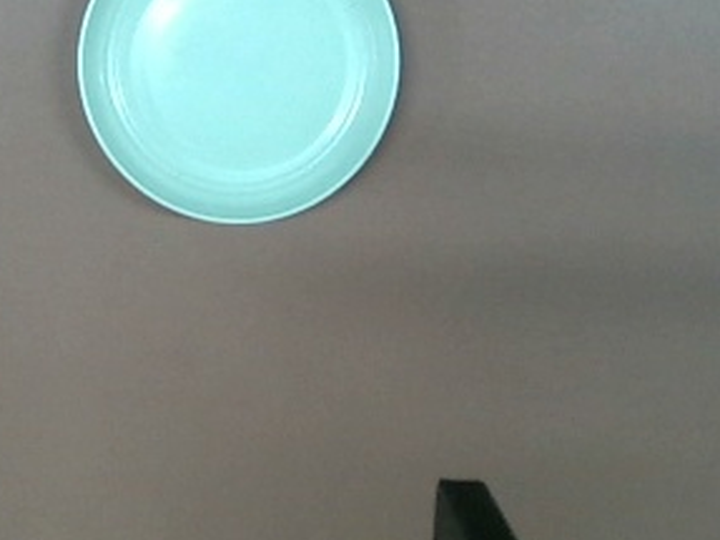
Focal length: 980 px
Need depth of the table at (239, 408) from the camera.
67.0 centimetres

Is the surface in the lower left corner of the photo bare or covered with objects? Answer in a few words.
It is bare

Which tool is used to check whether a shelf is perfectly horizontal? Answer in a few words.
A spirit level

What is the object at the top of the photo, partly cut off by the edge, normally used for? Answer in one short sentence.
It is normally used for serving or holding food.

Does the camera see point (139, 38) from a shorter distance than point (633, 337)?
yes

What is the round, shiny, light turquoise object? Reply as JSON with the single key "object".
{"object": "plate"}

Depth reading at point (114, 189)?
61.8 centimetres

